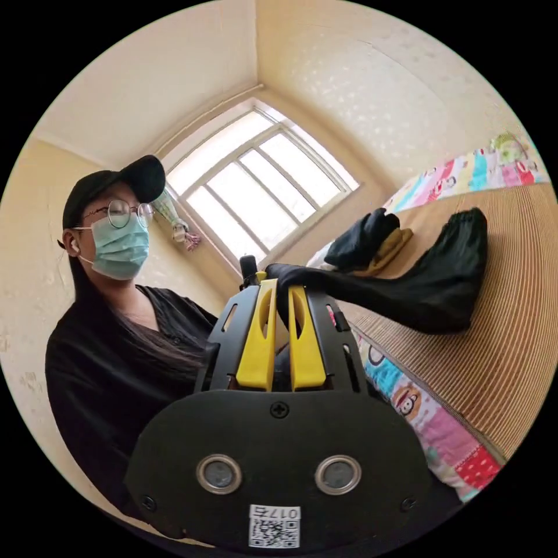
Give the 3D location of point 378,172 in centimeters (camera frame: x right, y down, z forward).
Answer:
(100.1, -115.2, 125.7)

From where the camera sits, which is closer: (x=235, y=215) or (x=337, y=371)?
(x=337, y=371)

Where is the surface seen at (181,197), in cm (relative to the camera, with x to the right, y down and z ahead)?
(-110.9, -98.2, 147.9)

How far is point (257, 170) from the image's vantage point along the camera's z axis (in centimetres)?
146.2

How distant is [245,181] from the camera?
58.17 inches

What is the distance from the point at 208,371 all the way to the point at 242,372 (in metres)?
0.016

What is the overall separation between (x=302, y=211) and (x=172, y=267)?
1.311m

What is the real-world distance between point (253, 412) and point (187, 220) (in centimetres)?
184.1

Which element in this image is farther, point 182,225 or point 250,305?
point 182,225

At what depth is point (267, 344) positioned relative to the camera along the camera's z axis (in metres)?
0.074

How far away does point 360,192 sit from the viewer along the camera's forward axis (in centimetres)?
138.6

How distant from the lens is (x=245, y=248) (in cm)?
156.9

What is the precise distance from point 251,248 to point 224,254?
284mm

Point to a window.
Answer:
(256, 186)

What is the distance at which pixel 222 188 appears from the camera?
148.8 centimetres

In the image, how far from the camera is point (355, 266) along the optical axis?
57.6 cm

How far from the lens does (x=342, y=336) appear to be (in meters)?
0.076

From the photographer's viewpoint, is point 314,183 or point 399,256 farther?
point 314,183
